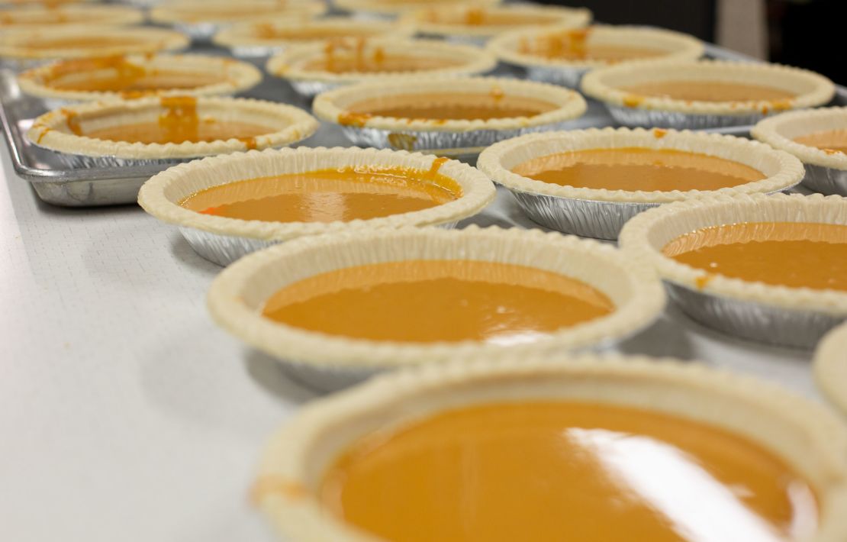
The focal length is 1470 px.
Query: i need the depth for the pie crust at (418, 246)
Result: Looks like 855 millimeters.
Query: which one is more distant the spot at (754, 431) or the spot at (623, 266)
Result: My answer is the spot at (623, 266).
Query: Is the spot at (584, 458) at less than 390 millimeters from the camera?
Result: No
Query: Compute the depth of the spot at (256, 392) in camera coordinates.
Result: 762 millimeters or so.
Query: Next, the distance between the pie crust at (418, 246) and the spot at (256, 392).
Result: Around 148 millimeters.
